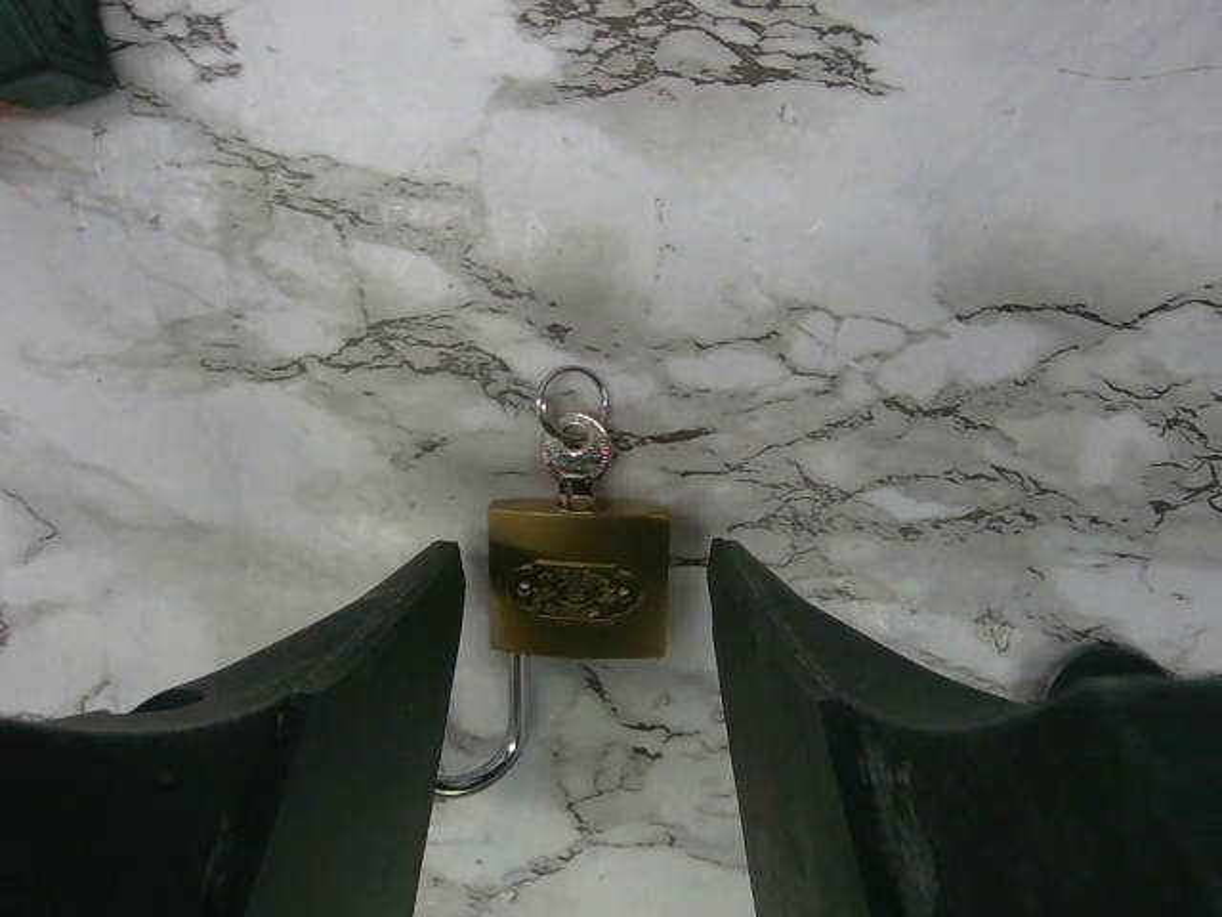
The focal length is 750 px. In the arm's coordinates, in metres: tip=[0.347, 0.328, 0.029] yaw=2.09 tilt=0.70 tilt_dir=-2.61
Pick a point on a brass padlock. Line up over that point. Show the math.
Brass padlock: pixel (579, 562)
Spot straight below the gripper: (585, 561)
Gap right in the image: about -0.001 m
Gap up in the image: about 0.000 m
Image right, in the arm's axes = (cos(yaw), sin(yaw)) = (cos(2.09), sin(2.09)) = (-0.496, 0.868)
Image up, in the arm's axes = (-sin(yaw), cos(yaw)) = (-0.868, -0.496)
Move = gap right * image right + gap up * image up = -0.001 * (-0.496, 0.868) + 0.000 * (-0.868, -0.496) = (0.000, -0.001) m
New position = tip + move = (0.347, 0.328) + (0.000, -0.001) = (0.347, 0.327) m
Length of the move = sqrt(0.000^2 + (-0.001)^2) = 0.001 m
Lined up before moving (within 0.02 m)? 0.001 < 0.02, so yes
